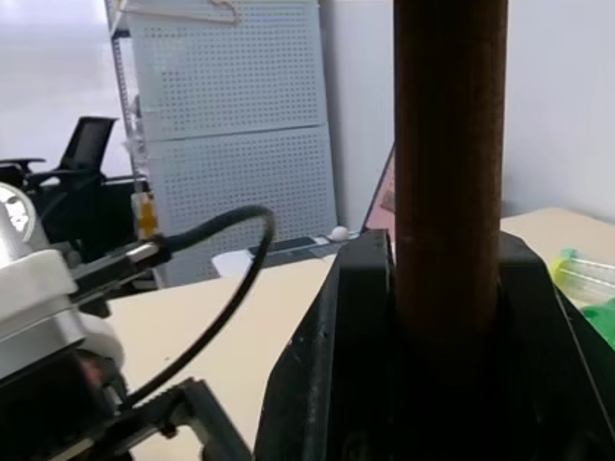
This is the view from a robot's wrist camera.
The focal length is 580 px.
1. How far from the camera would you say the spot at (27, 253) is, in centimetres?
I'd estimate 19.0 cm.
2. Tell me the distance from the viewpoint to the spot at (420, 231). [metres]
Depth: 0.063 m.
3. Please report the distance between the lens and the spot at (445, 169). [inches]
Looks like 2.4 in.
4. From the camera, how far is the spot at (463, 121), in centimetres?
That's 6.0 cm.
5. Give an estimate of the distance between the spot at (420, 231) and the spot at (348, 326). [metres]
Close to 0.014 m.
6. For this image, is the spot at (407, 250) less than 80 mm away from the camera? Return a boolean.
true
